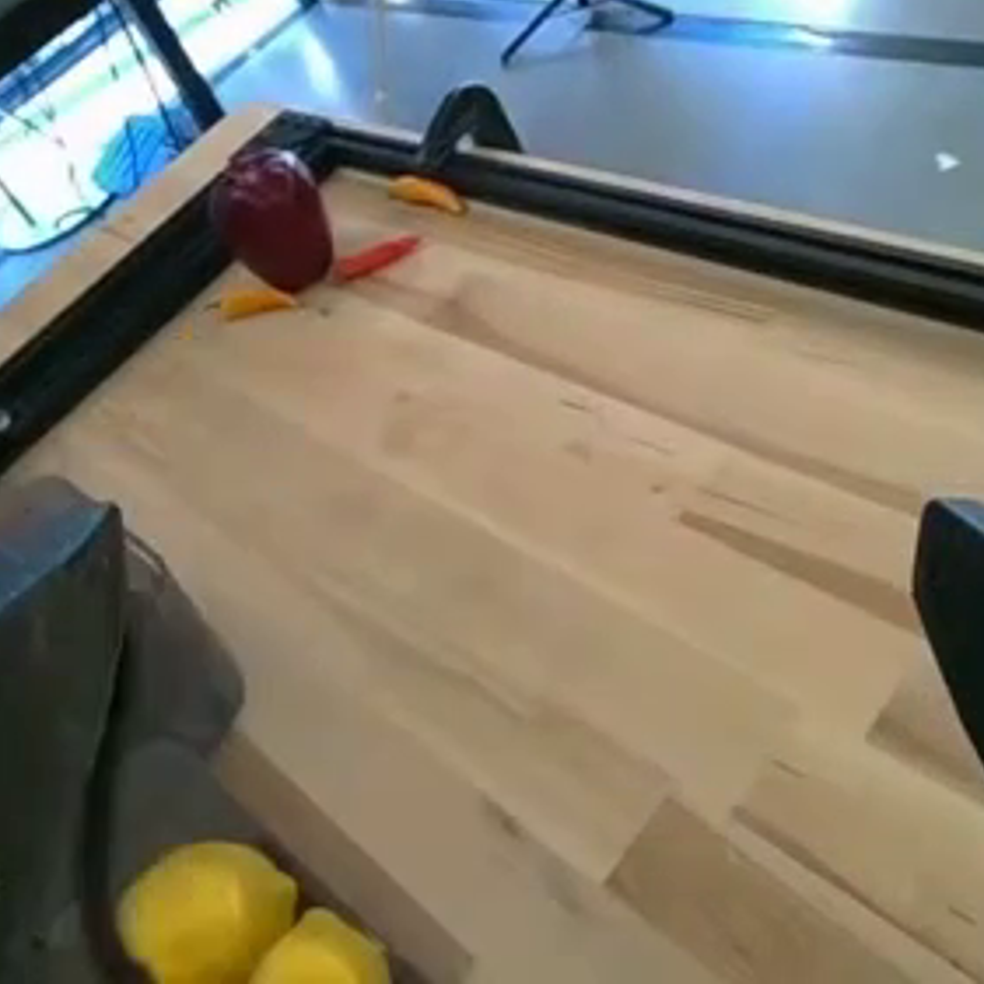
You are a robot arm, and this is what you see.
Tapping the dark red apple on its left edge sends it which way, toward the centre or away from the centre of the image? Toward the centre.
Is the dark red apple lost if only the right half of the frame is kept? Yes.
